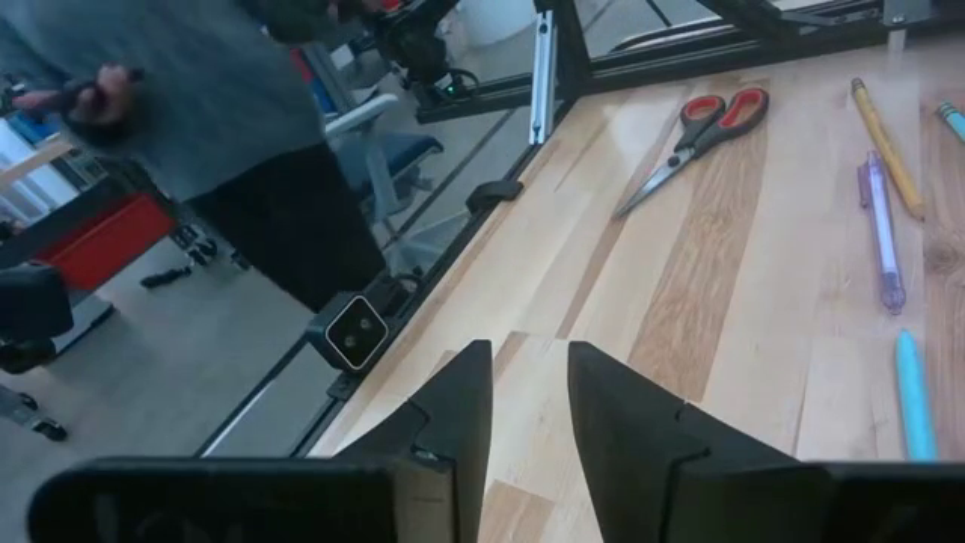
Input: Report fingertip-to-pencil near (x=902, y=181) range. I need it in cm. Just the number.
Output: 32.8
